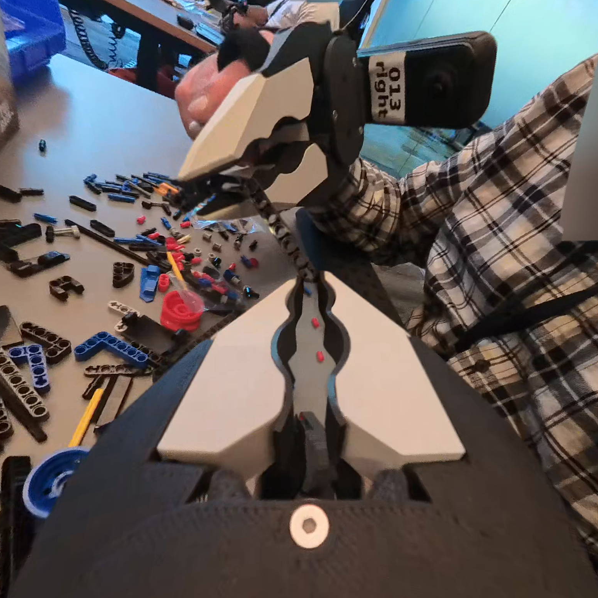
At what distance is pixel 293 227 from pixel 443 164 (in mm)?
211

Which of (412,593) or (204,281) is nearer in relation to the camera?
(412,593)

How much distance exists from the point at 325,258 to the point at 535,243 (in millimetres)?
216

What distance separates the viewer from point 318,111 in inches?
7.83

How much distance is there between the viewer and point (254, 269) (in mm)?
349

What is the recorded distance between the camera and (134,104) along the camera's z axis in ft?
1.686

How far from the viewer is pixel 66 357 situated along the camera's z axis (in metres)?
0.206

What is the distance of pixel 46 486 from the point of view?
5.97 inches

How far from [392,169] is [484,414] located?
4.112 meters

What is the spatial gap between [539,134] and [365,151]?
4.024m

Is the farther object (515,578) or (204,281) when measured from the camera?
(204,281)

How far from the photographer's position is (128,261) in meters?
0.283

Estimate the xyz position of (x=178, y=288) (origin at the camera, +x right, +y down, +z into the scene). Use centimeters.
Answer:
(-10.2, -0.9, 27.3)

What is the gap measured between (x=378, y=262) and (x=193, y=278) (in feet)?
0.933

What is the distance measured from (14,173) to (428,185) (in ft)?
1.446

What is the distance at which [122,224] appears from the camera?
313mm

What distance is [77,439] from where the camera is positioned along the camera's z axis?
0.173 m

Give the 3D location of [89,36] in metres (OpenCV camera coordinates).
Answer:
(-1.358, -1.707, 2.156)

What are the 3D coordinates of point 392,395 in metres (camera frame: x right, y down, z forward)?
(0.023, 0.024, 0.074)

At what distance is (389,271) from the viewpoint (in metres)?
0.757
